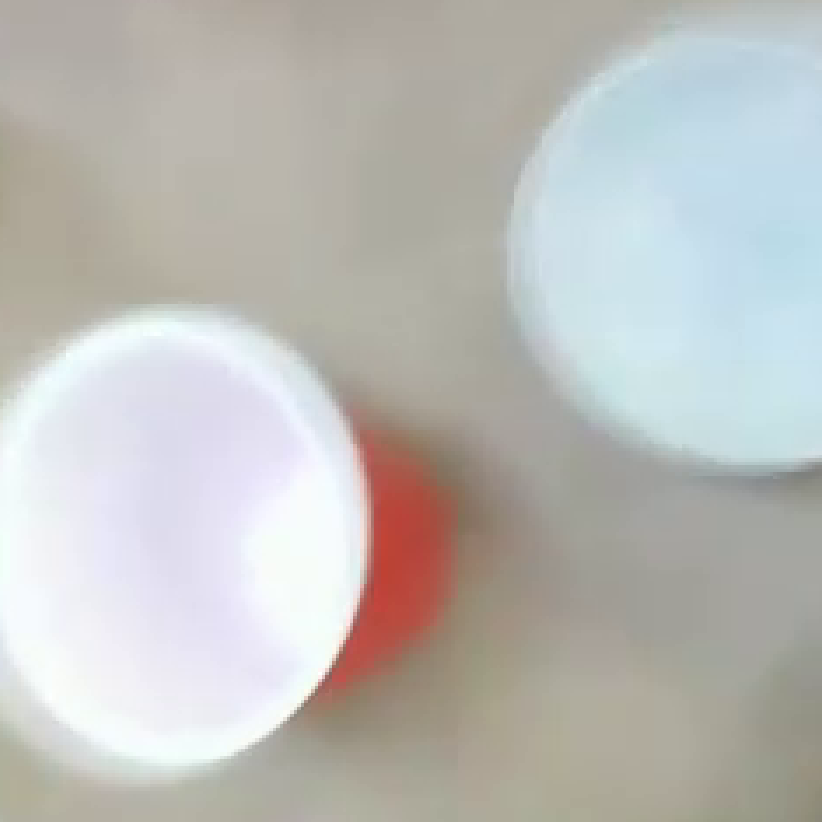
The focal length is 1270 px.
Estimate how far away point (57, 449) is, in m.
0.267
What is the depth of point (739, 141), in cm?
32.7
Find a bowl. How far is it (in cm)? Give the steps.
Position in the image: (760, 239)
Edges: (760, 19), (760, 473)
Size in the image = 473 - 19 = 454 px
Real size ≈ 11.6 cm
Depth = focal length · real size / size in the image = 1270 · 11.6 / 454 = 32.4 cm
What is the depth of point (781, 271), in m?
0.328
